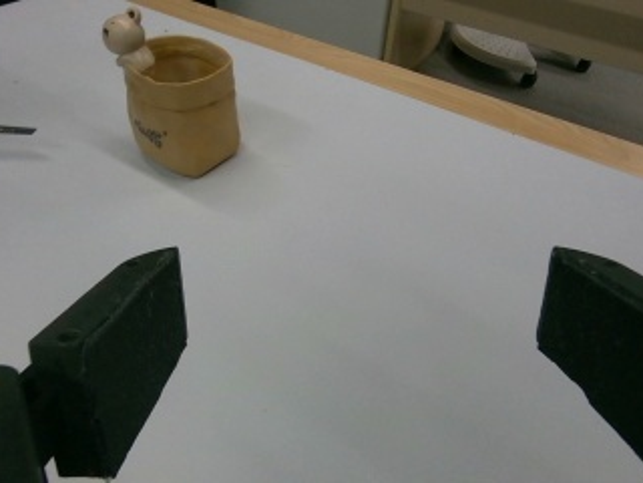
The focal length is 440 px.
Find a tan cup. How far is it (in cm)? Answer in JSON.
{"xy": [183, 111], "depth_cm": 28.9}
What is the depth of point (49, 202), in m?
0.31
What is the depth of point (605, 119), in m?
1.59
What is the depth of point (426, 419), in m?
0.22
